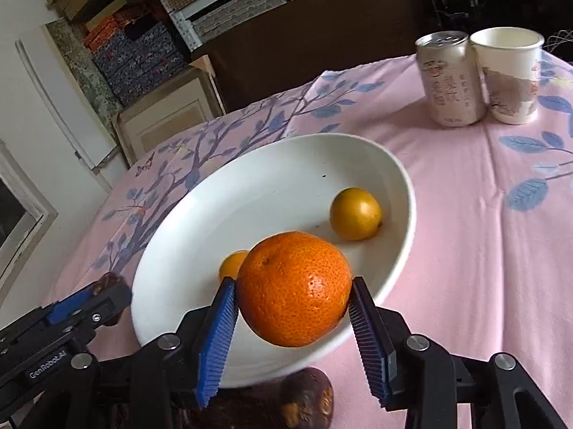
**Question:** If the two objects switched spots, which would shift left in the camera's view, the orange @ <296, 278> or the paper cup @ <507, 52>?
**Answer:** the paper cup

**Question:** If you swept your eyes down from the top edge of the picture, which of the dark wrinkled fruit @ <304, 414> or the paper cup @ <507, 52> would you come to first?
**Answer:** the paper cup

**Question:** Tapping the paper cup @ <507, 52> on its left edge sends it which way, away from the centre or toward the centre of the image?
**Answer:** away from the centre

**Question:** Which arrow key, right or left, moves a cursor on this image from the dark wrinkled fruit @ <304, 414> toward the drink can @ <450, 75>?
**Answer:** right

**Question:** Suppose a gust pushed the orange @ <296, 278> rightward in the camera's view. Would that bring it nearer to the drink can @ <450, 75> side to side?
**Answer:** yes

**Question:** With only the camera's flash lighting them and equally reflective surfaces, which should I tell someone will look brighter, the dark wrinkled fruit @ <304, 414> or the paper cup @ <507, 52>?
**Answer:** the dark wrinkled fruit

